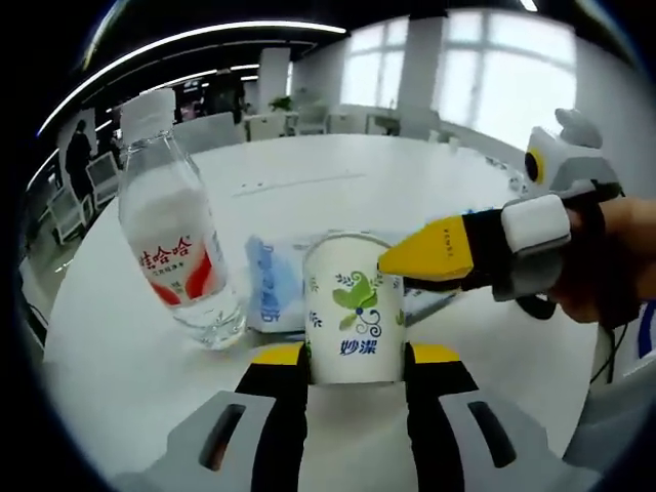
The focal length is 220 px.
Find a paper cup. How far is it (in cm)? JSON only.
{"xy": [354, 302], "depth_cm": 9.8}
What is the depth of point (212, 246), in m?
0.106
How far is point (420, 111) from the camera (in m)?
1.256
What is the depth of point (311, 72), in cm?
403.4
